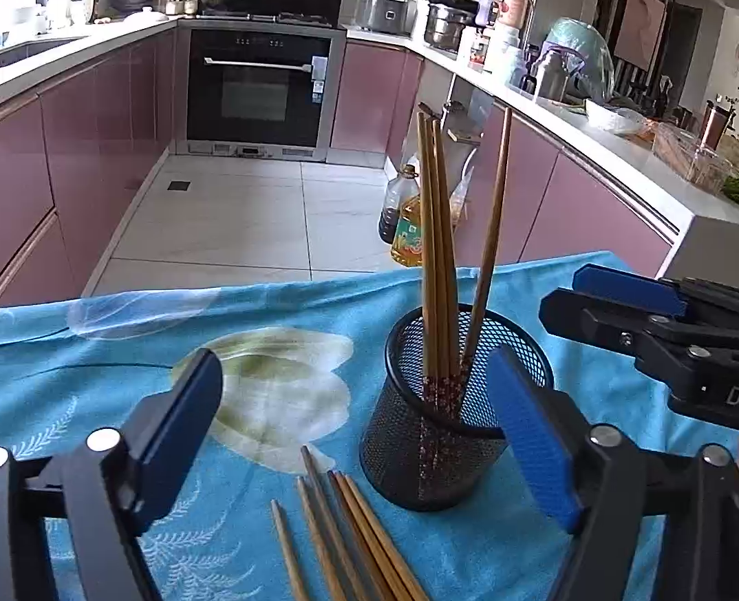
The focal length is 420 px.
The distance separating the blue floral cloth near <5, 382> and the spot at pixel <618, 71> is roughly 4.09 meters.
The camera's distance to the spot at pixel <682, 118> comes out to 2.02 meters.
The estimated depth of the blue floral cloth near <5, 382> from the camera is 0.21 meters.
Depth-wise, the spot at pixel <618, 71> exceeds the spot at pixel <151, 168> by 0.99 meters.
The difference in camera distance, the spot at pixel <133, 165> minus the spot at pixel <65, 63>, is 0.79 meters.
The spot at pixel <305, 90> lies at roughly 2.06 meters from the camera.
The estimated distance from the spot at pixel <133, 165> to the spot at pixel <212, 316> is 1.60 meters.
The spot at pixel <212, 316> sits 0.31 meters from the camera.
